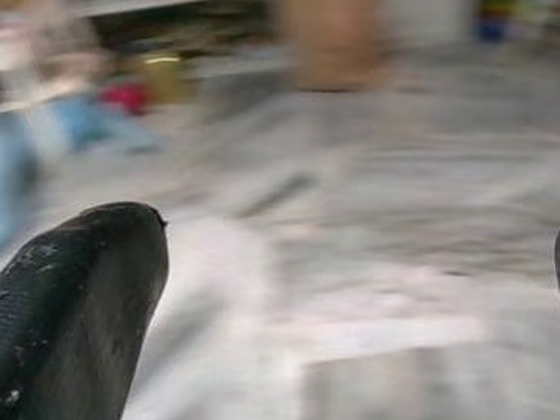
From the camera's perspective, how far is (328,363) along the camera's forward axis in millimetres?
1087

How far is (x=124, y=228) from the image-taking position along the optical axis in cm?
8.5

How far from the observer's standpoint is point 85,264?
75 millimetres

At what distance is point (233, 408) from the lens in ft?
3.467

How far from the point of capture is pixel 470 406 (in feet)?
3.159

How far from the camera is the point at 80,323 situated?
71 millimetres

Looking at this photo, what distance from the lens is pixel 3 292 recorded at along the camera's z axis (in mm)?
70

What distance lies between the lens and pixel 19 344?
0.210 ft

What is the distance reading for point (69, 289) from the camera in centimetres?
7.1
